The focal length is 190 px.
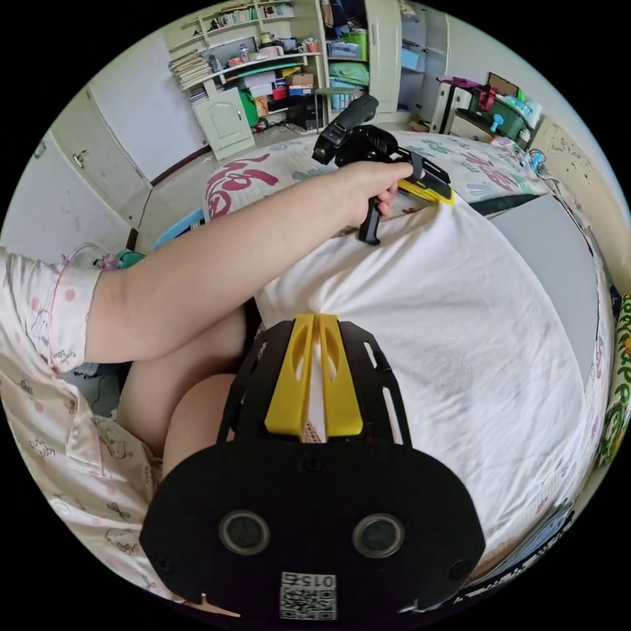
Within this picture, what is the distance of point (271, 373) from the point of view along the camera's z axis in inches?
3.14

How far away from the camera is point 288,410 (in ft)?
0.215

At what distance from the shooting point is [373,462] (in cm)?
4.4

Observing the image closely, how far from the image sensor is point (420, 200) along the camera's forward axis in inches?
8.70

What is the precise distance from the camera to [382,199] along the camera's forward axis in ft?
0.593

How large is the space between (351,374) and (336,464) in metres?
0.040

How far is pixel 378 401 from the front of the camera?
67mm

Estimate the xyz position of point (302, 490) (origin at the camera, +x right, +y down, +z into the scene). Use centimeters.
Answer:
(-0.4, 4.5, 3.8)

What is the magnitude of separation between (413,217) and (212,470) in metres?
0.286

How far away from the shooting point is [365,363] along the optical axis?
0.083 m

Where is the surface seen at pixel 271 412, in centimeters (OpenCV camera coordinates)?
(-1.7, 3.3, 6.4)

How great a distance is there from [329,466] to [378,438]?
0.068 ft

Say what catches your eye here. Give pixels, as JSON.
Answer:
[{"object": "big bed", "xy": [277, 171]}, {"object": "grey mat", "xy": [552, 263]}]

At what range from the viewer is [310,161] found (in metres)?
0.265

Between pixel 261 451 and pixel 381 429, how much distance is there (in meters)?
0.041
